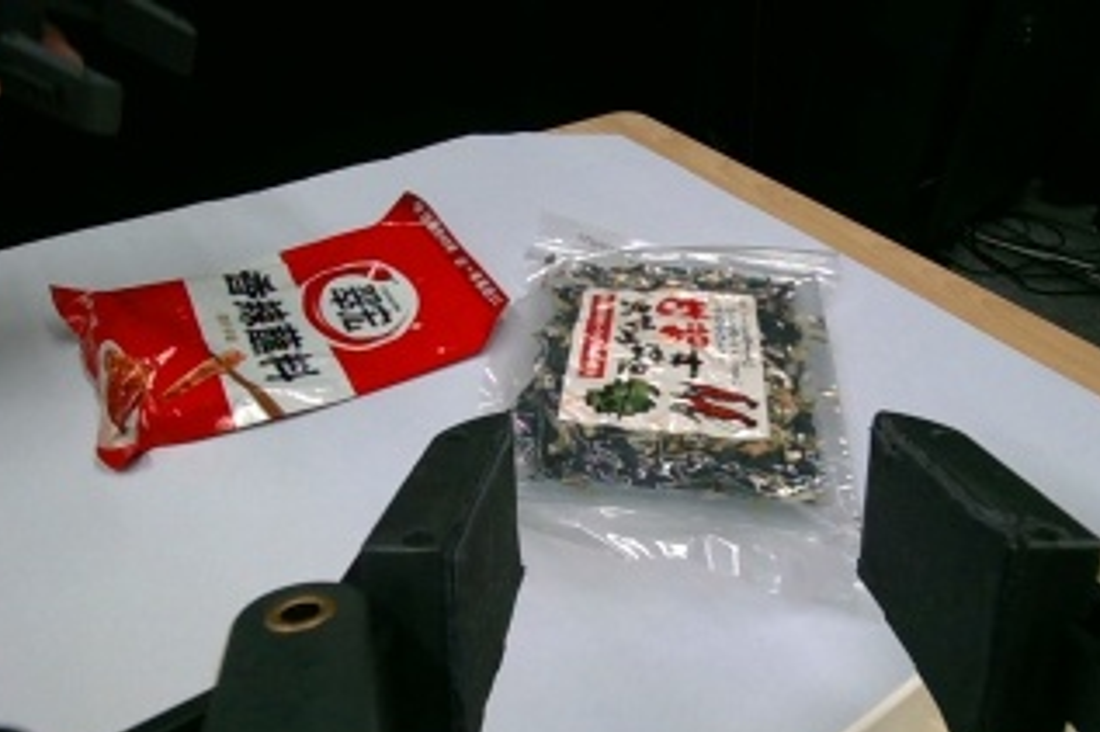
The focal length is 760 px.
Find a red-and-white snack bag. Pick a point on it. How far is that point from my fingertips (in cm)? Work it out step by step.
Where the fingertips would meet: at (686, 461), depth ≈ 11.2 cm
Red-and-white snack bag: at (237, 348), depth ≈ 39.8 cm
Forward = object depth - fingertip depth = 39.8 - 11.2 = 28.6 cm
Right of the fingertips ≈ -21.5 cm
Down from the fingertips ≈ -4.3 cm
Distance = √(forward² + right² + down²) = √(28.6² + (-21.5)² + (-4.3)²) = 36.0 cm
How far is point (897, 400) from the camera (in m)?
0.395
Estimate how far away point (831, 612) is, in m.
0.300
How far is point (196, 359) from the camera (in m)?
0.378
